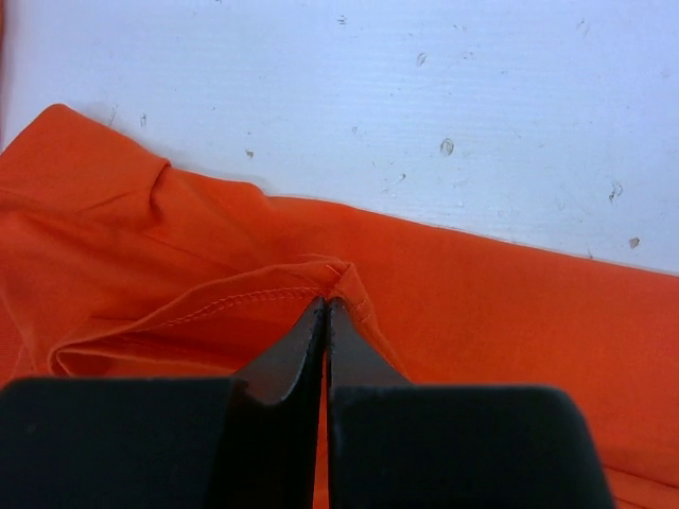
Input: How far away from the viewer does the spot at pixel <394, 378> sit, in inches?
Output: 3.2 in
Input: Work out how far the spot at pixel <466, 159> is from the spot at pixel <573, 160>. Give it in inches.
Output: 2.2 in
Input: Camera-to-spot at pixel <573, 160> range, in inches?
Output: 8.1 in
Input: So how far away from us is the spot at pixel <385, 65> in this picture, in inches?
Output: 8.0 in
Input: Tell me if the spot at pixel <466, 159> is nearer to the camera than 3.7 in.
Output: no
